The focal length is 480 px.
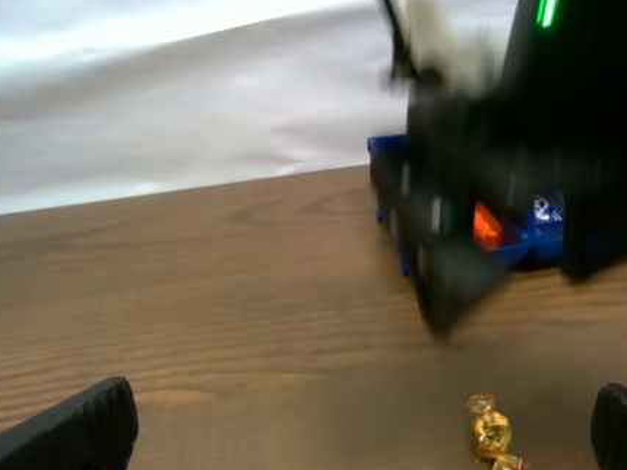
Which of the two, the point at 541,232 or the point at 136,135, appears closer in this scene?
the point at 541,232

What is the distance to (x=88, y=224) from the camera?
569 millimetres

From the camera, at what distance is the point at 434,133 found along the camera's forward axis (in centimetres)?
15.4

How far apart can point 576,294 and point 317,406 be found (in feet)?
0.737

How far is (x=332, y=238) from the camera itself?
479 mm

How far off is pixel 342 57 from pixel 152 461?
446mm

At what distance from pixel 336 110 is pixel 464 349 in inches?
13.74

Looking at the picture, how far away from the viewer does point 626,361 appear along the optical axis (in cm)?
29.9

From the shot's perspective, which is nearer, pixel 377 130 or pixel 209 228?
pixel 209 228

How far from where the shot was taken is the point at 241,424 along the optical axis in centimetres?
30.2

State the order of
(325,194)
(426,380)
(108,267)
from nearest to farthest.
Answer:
(426,380)
(108,267)
(325,194)

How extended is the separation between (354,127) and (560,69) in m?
0.473

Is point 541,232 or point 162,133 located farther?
point 162,133

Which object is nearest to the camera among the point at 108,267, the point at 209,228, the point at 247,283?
the point at 247,283

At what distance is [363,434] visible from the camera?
28.3cm

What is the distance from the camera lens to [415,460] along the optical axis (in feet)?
0.863

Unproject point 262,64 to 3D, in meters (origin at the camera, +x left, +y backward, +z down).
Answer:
(0.056, -0.546, -0.194)

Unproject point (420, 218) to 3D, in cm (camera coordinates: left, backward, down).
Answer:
(-3.6, -15.6, -0.6)

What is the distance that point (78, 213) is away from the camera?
59.5 cm

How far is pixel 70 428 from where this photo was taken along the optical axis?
3.32 inches

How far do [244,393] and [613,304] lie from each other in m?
0.284

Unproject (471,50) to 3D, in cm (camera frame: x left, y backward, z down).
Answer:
(-6.9, -20.0, -8.0)

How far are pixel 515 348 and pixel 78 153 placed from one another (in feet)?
1.726
